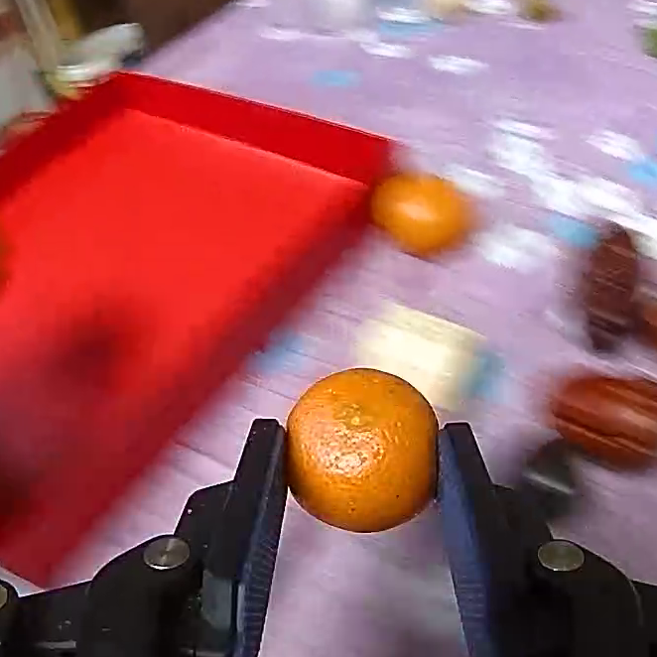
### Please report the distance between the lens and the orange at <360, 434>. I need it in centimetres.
10.7 cm

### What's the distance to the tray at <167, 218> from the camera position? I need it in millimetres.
306 mm

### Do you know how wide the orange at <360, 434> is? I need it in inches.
1.1 in

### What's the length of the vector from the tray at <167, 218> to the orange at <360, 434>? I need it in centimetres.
23.0 cm

